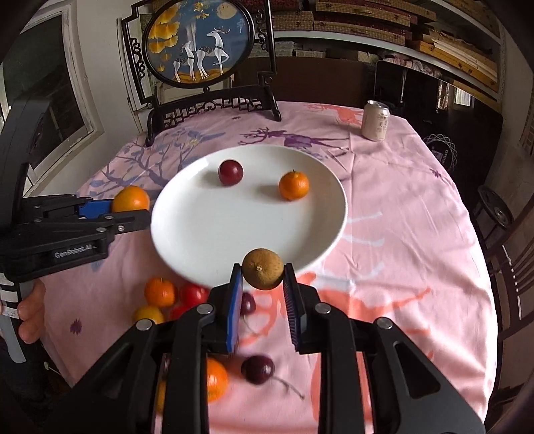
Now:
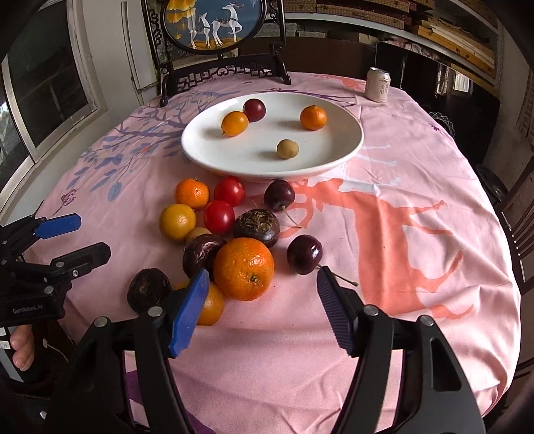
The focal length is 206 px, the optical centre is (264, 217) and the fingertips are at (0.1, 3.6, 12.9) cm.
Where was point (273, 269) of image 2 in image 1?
[227, 382]
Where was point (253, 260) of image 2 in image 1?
[206, 381]
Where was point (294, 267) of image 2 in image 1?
[247, 380]
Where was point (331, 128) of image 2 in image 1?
[314, 195]
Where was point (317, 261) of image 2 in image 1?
[269, 376]
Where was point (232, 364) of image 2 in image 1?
out of view
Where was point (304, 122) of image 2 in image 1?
[283, 192]
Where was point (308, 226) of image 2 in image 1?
[268, 333]
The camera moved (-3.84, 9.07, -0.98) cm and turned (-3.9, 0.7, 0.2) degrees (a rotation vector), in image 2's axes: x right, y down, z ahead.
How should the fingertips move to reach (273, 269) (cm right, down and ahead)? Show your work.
Match in image 1: (227, 382)
Lens distortion: too large to triangulate
Depth by eye ≈ 14.2 cm
Right of the camera = (x - centre x) × depth / focal length = (273 - 264) × 14.2 / 206 = 0.6 cm
Down from the camera = (y - centre y) × depth / focal length = (269 - 217) × 14.2 / 206 = 3.6 cm
Offset = (right, down, depth) - fingertips = (0.6, 3.6, 14.2) - (0.1, 3.6, 12.9) = (0.5, 0.0, 1.3) cm
Would closing now pinch that exact spot? maybe
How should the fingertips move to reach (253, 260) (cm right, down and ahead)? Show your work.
Match in image 1: (206, 381)
Lens distortion: too large to triangulate
Depth by eye ≈ 13.4 cm
Right of the camera = (x - centre x) × depth / focal length = (253 - 264) × 13.4 / 206 = -0.7 cm
Down from the camera = (y - centre y) × depth / focal length = (260 - 217) × 13.4 / 206 = 2.8 cm
Offset = (right, down, depth) - fingertips = (-0.7, 2.8, 13.4) - (0.1, 3.6, 12.9) = (-0.8, -0.8, 0.5) cm
Would closing now pinch that exact spot? maybe
